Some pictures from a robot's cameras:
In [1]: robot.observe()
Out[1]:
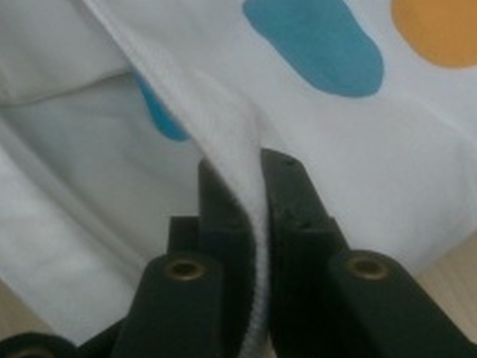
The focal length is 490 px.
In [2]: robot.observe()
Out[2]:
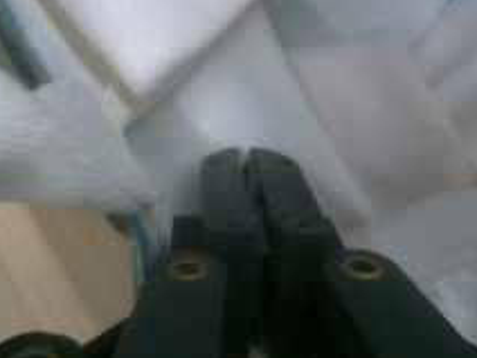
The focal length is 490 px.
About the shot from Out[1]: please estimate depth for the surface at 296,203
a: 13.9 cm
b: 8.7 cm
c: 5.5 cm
b: 8.7 cm
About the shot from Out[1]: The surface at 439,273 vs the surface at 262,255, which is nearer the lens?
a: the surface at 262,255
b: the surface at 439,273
a: the surface at 262,255
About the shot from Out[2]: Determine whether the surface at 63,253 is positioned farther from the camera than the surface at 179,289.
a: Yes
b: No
a: Yes
